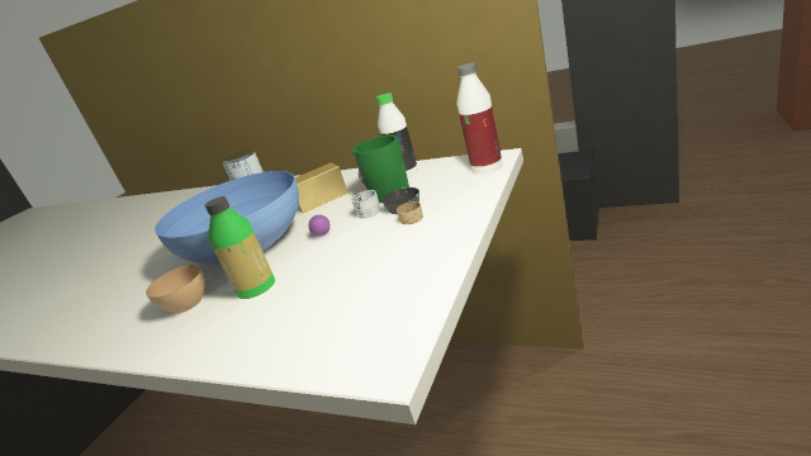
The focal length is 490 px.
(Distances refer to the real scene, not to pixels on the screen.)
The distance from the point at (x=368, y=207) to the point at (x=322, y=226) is 84 mm.
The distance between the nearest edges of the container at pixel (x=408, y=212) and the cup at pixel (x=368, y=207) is 59 mm.
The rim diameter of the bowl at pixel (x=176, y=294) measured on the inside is 78 mm.
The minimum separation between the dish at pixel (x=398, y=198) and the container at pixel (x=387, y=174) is 7 mm.
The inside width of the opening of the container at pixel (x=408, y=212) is 38 mm.
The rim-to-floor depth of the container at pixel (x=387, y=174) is 92 mm.
